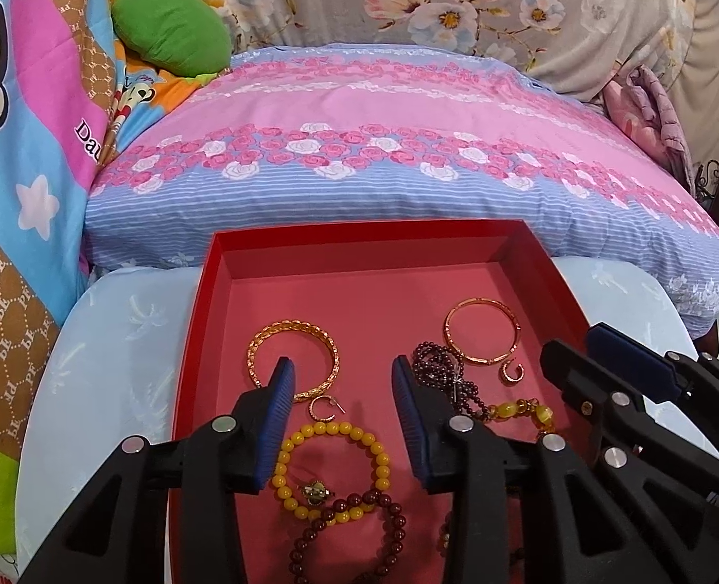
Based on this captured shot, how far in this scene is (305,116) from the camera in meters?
0.368

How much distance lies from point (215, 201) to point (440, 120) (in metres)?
0.328

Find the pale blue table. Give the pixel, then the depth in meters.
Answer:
(110, 333), 0.196 meters

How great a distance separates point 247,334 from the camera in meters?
0.206

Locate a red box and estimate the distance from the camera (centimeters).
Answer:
(218,277), 20.1 centimeters

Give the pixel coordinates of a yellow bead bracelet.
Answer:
(331, 428)

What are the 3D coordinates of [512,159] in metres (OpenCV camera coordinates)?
(0.189, -0.159, 0.331)

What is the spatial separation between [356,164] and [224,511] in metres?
0.297

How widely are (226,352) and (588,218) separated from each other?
0.383 meters

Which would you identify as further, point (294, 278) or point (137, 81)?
point (137, 81)

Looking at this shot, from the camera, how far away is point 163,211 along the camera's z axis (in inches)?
9.82

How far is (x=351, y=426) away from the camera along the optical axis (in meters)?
0.167

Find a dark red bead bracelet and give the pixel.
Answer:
[396, 513]

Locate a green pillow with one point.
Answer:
(172,30)

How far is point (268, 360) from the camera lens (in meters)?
0.194

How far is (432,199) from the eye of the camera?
0.269 m

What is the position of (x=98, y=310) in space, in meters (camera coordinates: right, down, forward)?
(-0.229, 0.019, 0.208)

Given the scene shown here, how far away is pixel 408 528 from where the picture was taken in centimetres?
13.4

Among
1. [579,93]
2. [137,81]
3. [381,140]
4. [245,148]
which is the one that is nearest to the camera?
[245,148]

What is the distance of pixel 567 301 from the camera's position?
183mm

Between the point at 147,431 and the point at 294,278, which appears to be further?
the point at 294,278

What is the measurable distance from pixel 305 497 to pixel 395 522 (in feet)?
0.161

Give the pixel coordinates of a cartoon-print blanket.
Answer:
(7, 179)
